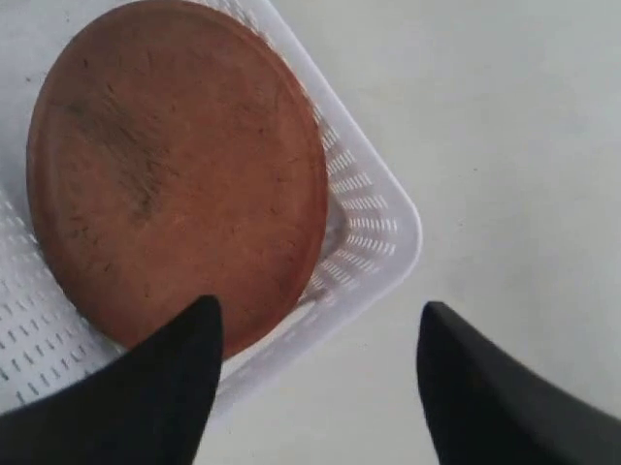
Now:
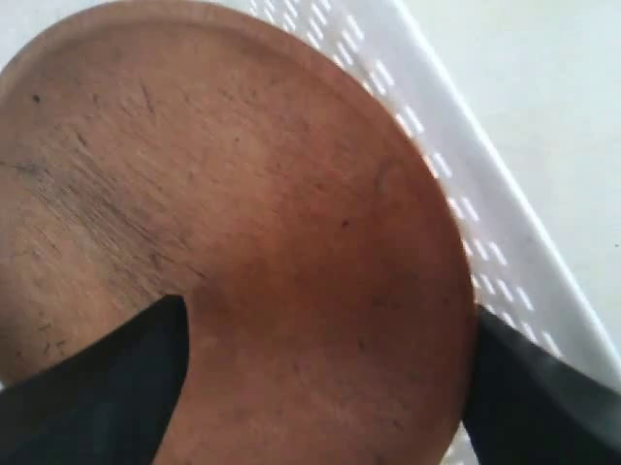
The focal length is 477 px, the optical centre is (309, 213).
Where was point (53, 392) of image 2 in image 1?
on the gripper
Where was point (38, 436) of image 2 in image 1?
on the gripper
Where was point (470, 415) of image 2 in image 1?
on the gripper
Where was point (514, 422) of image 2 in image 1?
on the gripper
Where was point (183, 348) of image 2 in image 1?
on the gripper
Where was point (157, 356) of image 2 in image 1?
on the gripper
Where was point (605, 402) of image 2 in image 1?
on the gripper
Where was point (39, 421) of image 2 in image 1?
on the gripper
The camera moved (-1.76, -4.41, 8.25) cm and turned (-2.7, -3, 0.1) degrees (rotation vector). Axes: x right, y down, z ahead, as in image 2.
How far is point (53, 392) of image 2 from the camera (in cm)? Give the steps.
Match in image 1: it moves with the camera, so can't triangulate
Depth ≈ 7.1 cm
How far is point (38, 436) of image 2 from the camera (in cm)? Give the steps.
Match in image 1: it moves with the camera, so can't triangulate
Depth ≈ 5.8 cm
